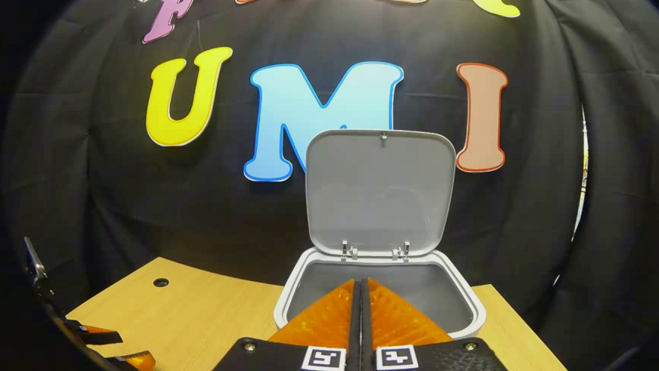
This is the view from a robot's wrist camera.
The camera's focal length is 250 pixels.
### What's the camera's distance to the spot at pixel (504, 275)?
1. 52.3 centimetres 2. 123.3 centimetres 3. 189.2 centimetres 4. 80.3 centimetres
1. 52.3 centimetres

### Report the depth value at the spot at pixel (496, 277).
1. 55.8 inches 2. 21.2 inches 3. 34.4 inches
2. 21.2 inches

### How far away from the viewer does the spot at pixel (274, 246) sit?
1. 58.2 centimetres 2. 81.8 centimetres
1. 58.2 centimetres

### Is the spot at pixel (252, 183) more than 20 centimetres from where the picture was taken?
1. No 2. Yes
2. Yes

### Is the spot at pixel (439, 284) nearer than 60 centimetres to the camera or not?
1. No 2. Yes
2. Yes

